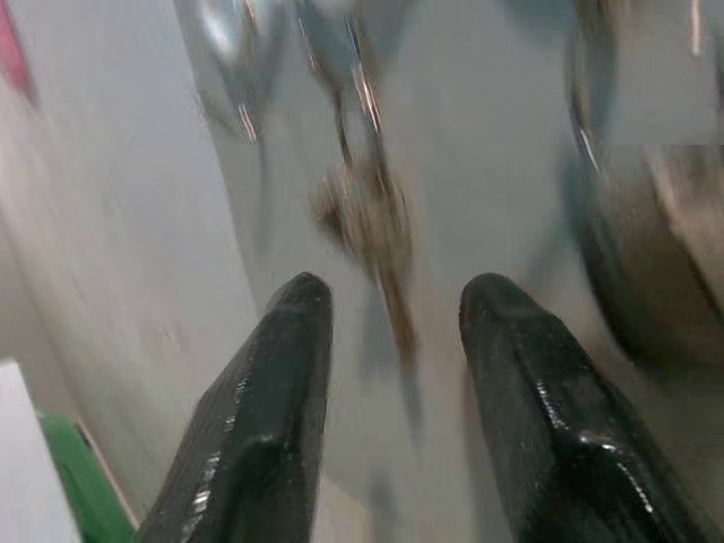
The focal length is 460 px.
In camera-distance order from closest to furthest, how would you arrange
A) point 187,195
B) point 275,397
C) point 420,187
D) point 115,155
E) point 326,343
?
point 275,397
point 326,343
point 420,187
point 187,195
point 115,155

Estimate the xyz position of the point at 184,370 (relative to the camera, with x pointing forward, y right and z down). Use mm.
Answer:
(368, -143, 84)

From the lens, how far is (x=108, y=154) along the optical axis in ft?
1.145

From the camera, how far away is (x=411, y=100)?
0.109m

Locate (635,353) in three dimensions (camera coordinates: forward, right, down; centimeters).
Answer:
(8.2, 4.9, 1.6)

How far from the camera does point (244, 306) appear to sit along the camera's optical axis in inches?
9.04

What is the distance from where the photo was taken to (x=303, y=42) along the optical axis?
5.17 inches

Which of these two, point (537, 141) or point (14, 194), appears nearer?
point (537, 141)

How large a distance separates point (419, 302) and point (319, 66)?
2.83 inches

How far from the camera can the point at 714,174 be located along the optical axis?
0.067 m

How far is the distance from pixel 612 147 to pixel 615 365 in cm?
4.0

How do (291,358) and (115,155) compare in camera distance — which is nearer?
(291,358)

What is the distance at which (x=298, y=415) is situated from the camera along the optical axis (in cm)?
6.2

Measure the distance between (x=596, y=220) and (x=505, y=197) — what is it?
0.80 inches

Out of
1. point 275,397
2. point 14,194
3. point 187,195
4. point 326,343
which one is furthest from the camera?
point 14,194

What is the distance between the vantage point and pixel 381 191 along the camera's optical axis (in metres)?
0.124

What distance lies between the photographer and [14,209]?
903mm

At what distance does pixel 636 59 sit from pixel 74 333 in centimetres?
96.6

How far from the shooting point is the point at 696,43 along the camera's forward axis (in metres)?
0.066

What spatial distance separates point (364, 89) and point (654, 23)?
0.218 ft

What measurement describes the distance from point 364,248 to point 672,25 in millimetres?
86

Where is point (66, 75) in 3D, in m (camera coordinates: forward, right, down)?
(0.363, -0.236, -0.152)

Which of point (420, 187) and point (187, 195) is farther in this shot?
point (187, 195)
